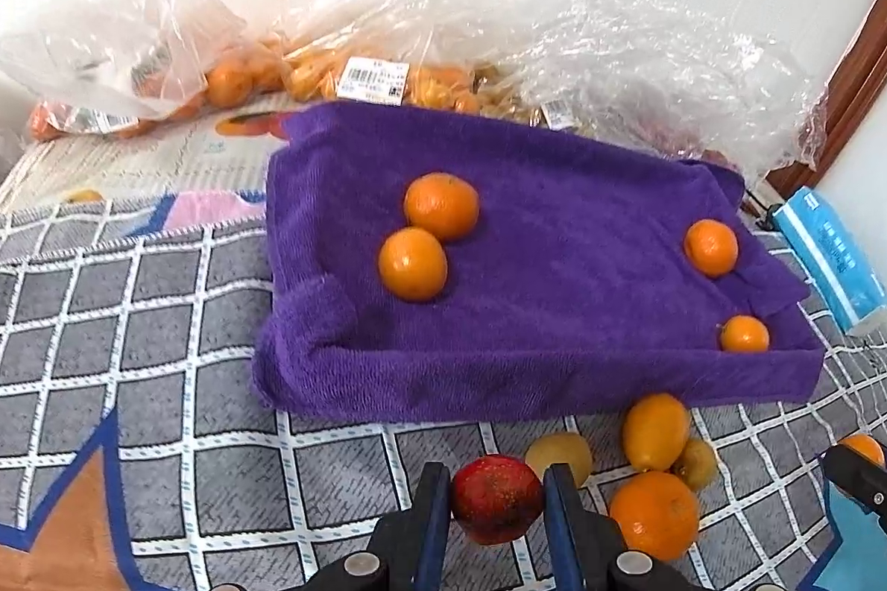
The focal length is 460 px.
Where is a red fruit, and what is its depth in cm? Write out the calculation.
Location: (496, 490)
Edge pixels: (461, 524), (533, 472)
Apparent span = sqrt((533 - 461)^2 + (524 - 472)^2) = 89 px
True span ≈ 2.3 cm
Distance from the camera = focal length * true span / apparent span = 460 * 2.3 / 89 = 11.9 cm
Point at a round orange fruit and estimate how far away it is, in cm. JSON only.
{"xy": [658, 513], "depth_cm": 16.6}
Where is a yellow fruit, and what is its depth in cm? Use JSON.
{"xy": [658, 419], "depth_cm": 19.6}
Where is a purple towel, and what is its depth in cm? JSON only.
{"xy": [571, 305], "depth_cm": 25.0}
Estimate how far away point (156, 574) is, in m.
0.116
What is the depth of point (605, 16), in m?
0.301
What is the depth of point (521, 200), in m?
0.295
